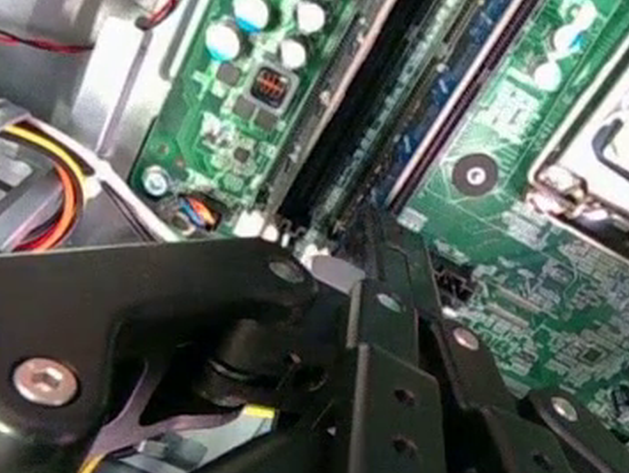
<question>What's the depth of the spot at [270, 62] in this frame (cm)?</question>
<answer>17.1</answer>
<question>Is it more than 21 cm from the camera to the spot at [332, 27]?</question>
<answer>No.</answer>
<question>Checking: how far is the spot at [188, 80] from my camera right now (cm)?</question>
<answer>18.2</answer>
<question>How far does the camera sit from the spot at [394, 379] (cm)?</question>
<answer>9.6</answer>
